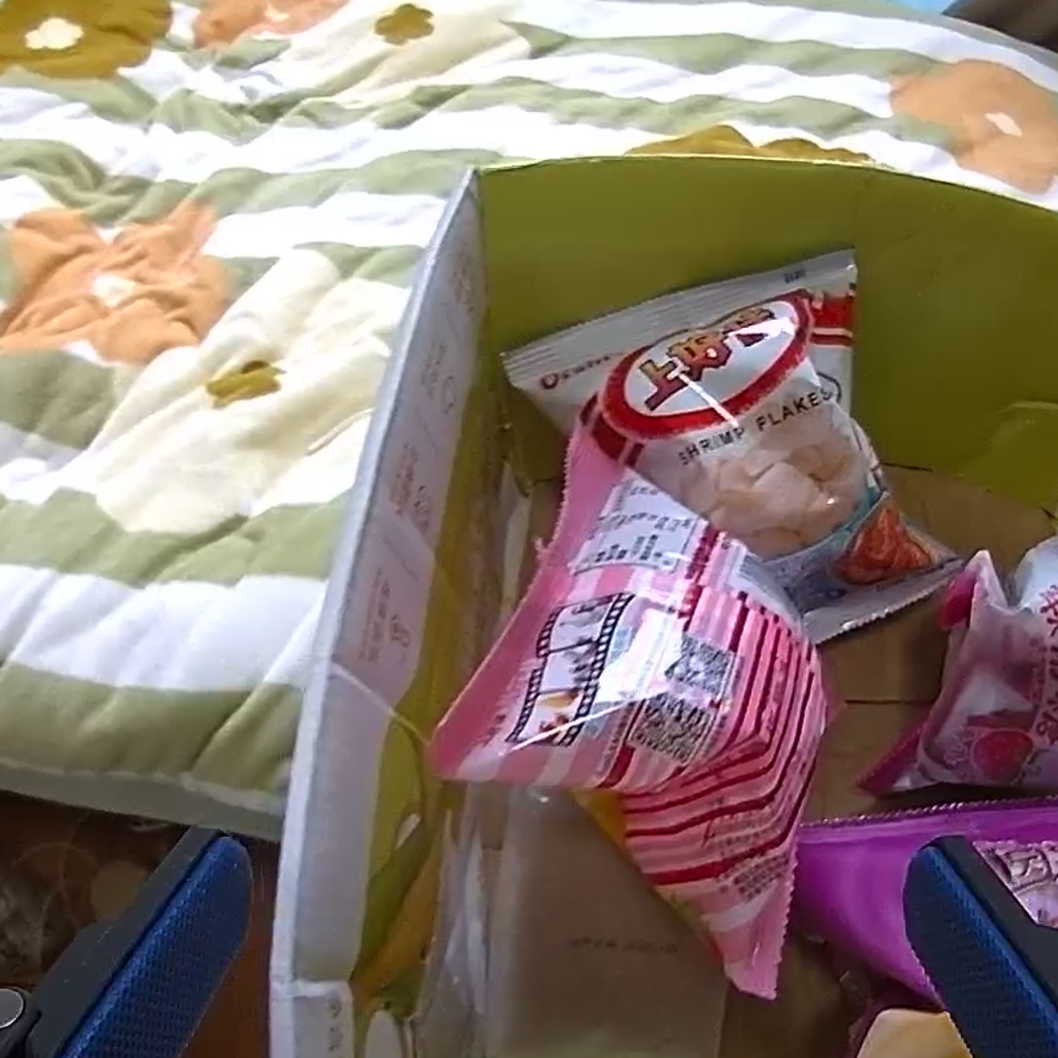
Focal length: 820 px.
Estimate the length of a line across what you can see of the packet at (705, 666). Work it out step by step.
Actual span ≈ 7.5 cm
Edge pixels: (598, 817), (768, 578)
Span in pixels = √((768 - 598)² + (817 - 578)²) = 293 px
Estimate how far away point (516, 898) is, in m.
0.21
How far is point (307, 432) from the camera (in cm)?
53.6
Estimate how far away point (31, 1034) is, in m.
0.06
